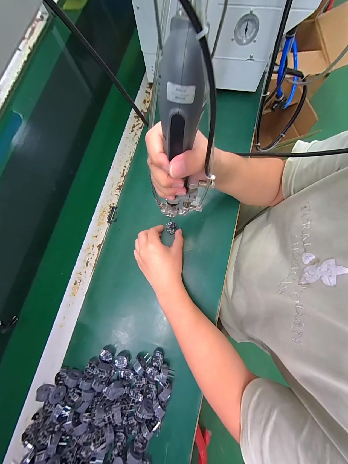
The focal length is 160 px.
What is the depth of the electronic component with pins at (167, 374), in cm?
32.4
